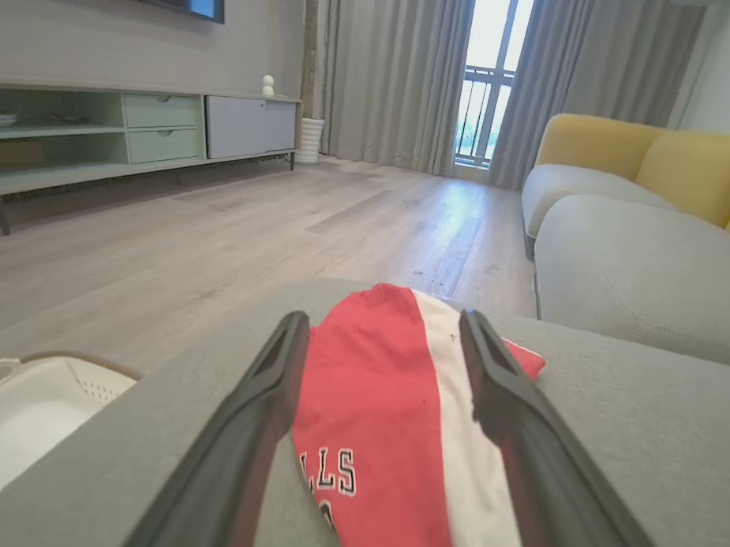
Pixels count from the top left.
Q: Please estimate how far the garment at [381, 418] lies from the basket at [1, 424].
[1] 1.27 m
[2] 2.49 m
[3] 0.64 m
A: 3
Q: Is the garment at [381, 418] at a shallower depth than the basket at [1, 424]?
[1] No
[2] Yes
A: 2
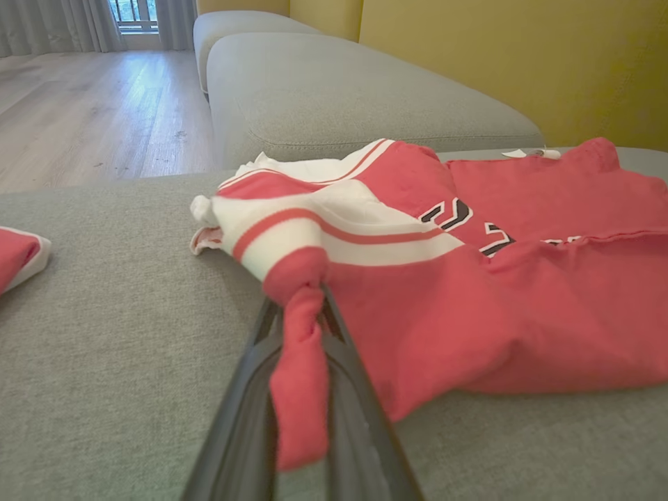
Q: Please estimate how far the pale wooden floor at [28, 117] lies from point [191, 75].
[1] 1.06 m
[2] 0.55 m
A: 1
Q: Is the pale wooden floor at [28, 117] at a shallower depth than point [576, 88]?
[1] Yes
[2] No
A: 2
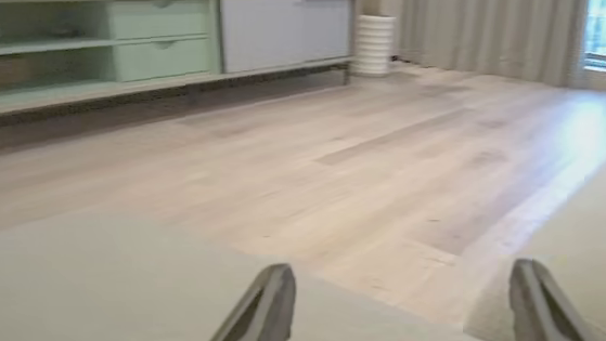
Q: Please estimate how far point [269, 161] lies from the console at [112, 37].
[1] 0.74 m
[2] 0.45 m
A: 1
